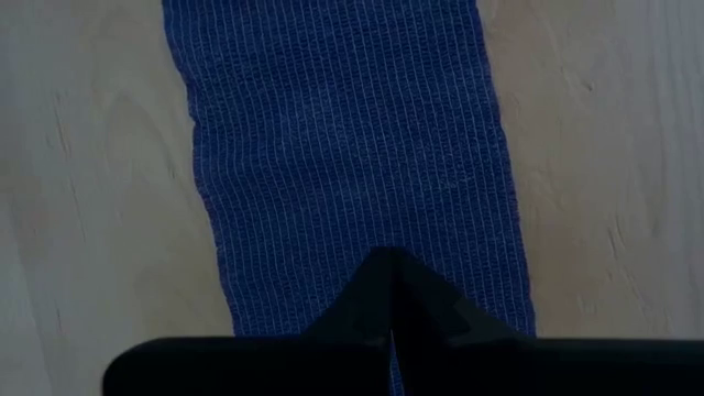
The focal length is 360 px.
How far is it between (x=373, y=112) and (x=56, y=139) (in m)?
0.119

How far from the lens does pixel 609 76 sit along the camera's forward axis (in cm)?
11.1

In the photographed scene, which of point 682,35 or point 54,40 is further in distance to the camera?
point 54,40

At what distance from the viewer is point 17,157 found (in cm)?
13.4

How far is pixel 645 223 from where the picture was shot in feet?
0.370

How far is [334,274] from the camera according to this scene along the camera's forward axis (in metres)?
0.121

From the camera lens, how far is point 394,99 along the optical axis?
114mm

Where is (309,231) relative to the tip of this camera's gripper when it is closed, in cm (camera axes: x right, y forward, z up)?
(-2.6, 1.2, 0.8)

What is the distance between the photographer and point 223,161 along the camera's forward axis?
0.400 ft

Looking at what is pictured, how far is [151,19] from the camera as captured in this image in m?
0.125

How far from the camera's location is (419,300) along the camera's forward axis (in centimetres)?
7.0

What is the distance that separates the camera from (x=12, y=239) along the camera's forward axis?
137 millimetres

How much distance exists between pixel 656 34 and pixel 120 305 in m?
0.205

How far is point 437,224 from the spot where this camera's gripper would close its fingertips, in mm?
20

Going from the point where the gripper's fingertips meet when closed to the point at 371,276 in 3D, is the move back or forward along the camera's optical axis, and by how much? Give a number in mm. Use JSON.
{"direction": "back", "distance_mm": 28}

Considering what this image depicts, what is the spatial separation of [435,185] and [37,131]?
0.148 metres

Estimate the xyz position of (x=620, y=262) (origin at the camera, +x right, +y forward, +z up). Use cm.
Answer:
(8.6, 11.4, -2.0)

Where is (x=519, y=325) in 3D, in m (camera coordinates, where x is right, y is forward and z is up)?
(0.053, 0.115, -0.040)

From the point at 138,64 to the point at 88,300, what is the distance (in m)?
0.091

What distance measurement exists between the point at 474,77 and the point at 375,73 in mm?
31

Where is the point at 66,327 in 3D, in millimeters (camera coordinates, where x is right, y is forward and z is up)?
(-112, 137, -49)

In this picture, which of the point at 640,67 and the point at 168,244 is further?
the point at 168,244

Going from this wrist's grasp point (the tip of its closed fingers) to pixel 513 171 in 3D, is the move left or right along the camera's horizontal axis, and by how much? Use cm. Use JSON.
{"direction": "right", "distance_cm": 4.1}

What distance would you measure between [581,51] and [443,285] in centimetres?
9.0
